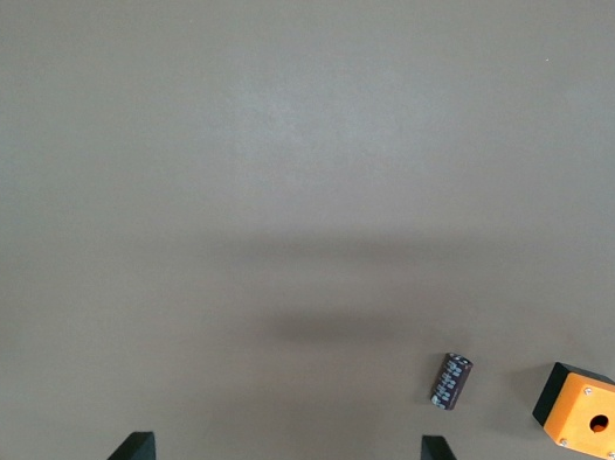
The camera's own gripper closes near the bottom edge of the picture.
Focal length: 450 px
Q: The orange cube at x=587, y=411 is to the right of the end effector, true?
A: Yes.
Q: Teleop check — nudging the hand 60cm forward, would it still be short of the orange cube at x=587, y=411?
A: No.
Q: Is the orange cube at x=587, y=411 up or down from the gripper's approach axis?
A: Down.
